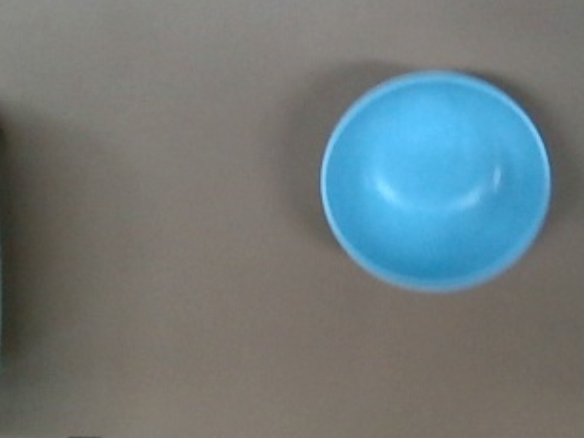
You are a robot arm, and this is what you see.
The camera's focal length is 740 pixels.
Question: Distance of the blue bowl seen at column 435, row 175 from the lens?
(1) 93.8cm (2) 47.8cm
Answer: (2) 47.8cm

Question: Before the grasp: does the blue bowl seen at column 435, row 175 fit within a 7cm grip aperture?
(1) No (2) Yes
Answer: (1) No

